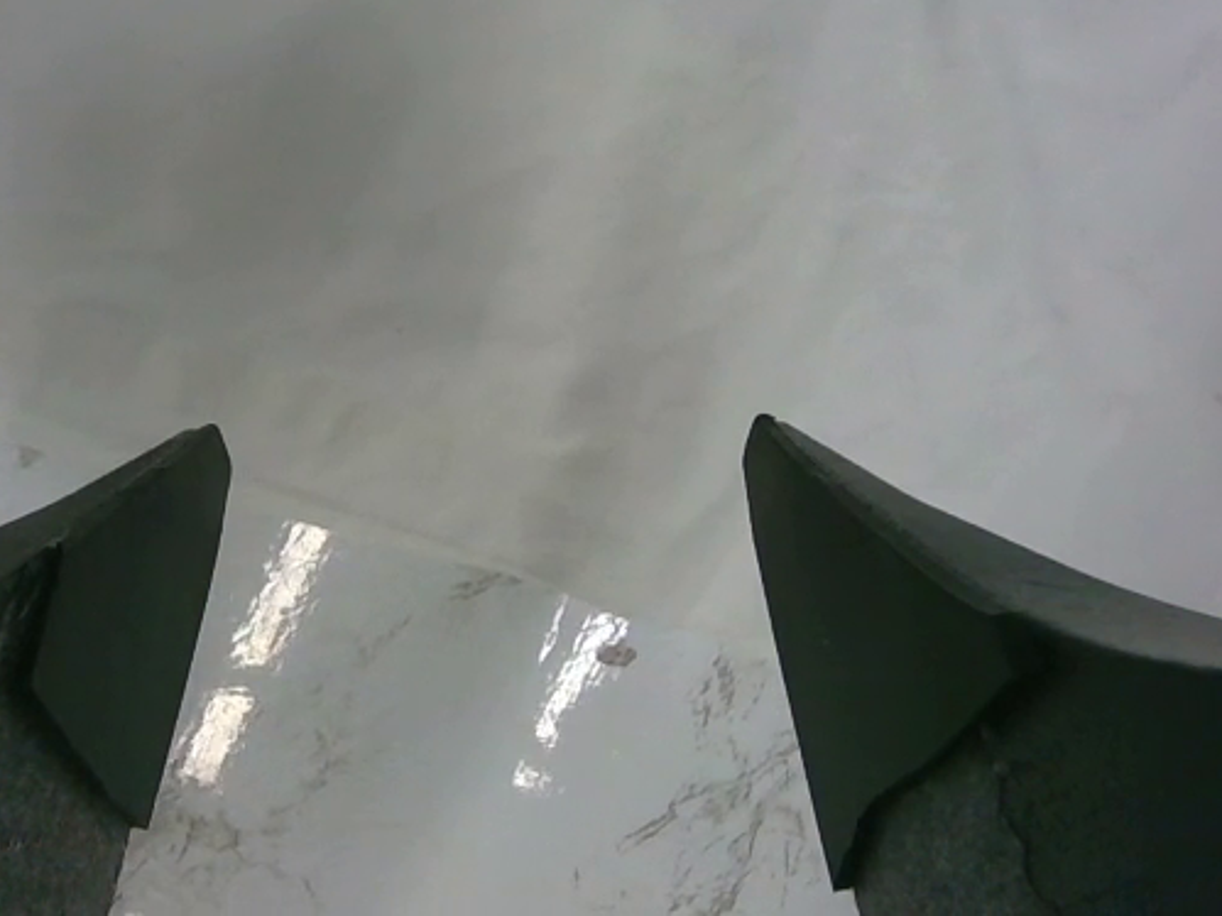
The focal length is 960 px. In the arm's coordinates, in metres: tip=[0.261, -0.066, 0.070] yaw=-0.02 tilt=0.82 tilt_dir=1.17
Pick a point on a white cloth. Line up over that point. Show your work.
White cloth: pixel (468, 121)
Going straight down, the gripper lands at: (376, 385)
Error right in the picture: about 0.020 m
Error up in the picture: about 0.055 m
Picture right, in the arm's axes = (cos(yaw), sin(yaw)) = (cos(-0.02), sin(-0.02)) = (1.000, -0.020)
Picture up, in the arm's axes = (-sin(yaw), cos(yaw)) = (0.020, 1.000)
Move = error right * picture right + error up * picture up = 0.020 * (1.000, -0.020) + 0.055 * (0.020, 1.000) = (0.021, 0.055) m
Target = tip + move = (0.261, -0.066) + (0.021, 0.055) = (0.282, -0.011) m
Length of the move = sqrt(0.021^2 + 0.055^2) = 0.059 m
Lined up before the move (within 0.02 m)? 0.059 >= 0.02, so no
